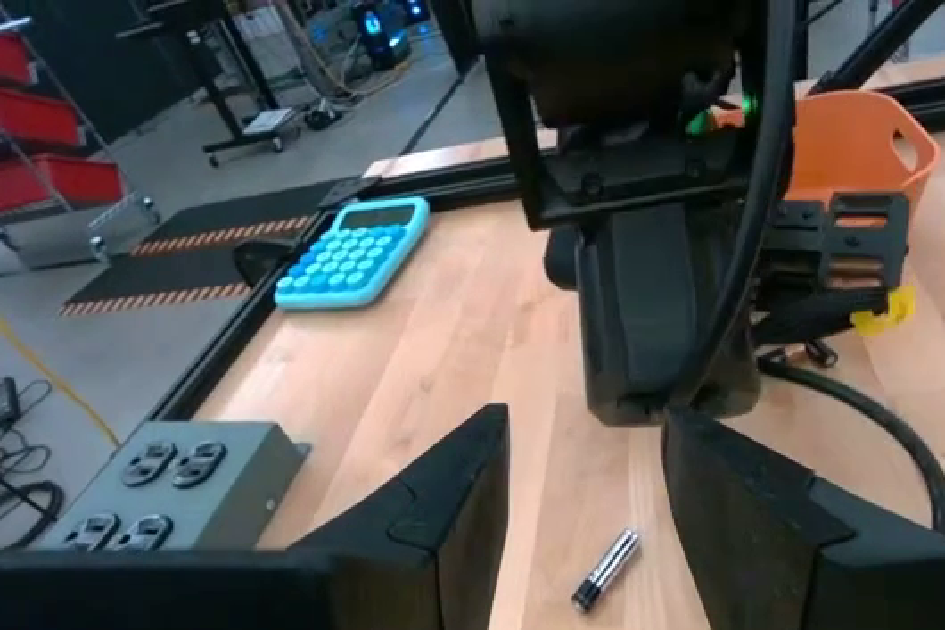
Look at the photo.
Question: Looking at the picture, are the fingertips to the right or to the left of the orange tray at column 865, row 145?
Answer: left

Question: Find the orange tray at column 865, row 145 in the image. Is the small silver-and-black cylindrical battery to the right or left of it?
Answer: left

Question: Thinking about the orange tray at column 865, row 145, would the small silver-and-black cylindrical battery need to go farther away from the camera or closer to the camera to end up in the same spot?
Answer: farther

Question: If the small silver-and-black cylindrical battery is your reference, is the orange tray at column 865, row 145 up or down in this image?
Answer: up

